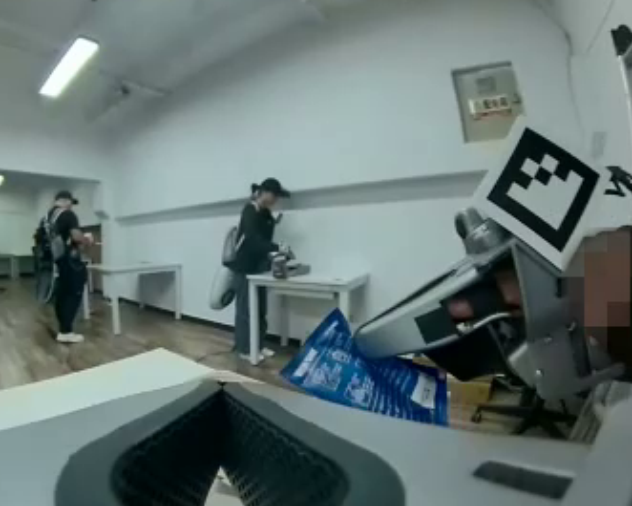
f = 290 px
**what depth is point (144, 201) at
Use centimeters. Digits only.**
345.4

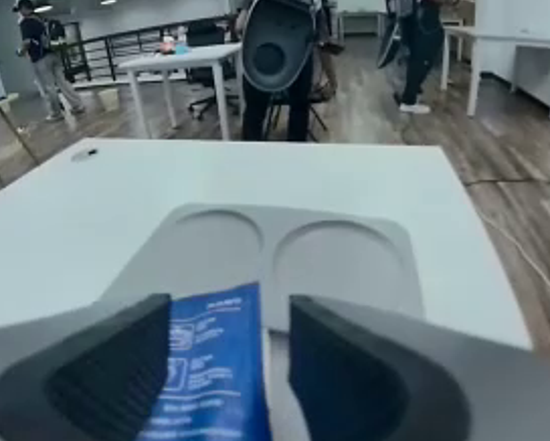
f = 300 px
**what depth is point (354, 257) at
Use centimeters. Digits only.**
21.2

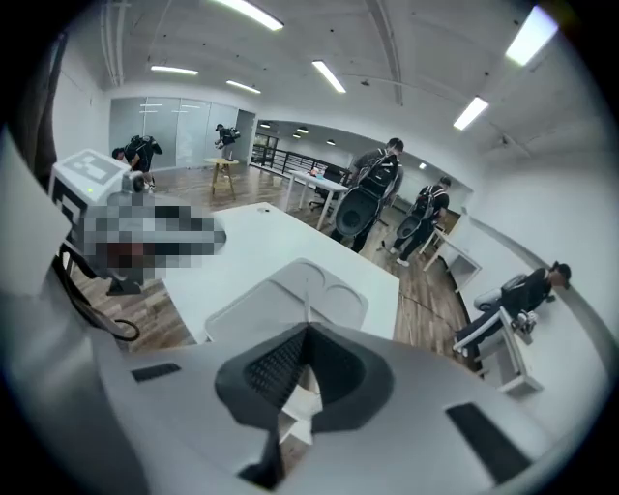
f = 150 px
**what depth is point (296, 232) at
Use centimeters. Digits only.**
62.0

